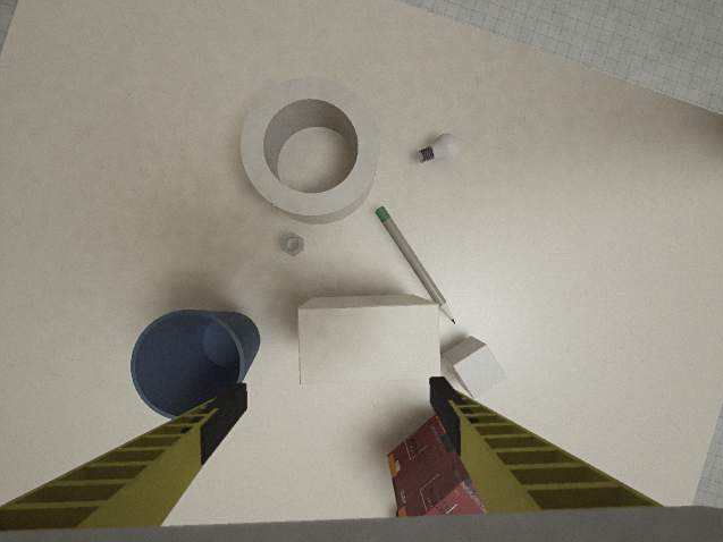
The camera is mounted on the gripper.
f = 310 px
the depth at point (x=321, y=170) (inches)? Roughly is fine. -> 12
I'd like to know how much farther the block at (x=473, y=366) is than the box at (x=368, y=339) from where the camera is. Use inches. Roughly is fine. -> 2
The nut at (x=287, y=238) is how far from the pen at (x=413, y=261) (inches)? Roughly is fine. -> 5
Where along the depth axis is the pen at (x=413, y=261), counting from the camera (inches)? Roughly is fine. -> 11
How much farther than the bulb at (x=440, y=149) is point (x=706, y=11) from the camera (inches)? Roughly is fine. -> 28
